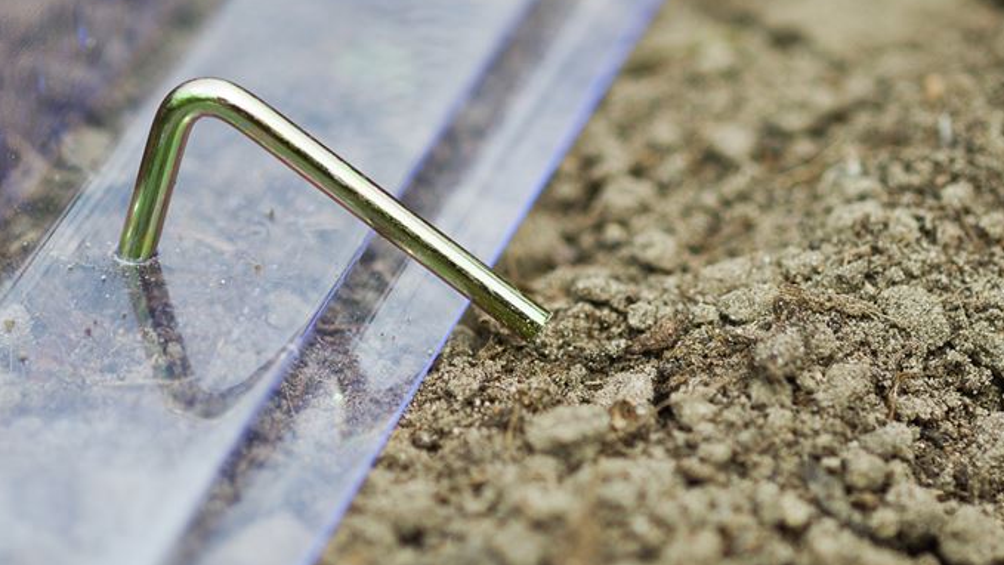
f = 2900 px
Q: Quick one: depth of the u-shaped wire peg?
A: 281 mm
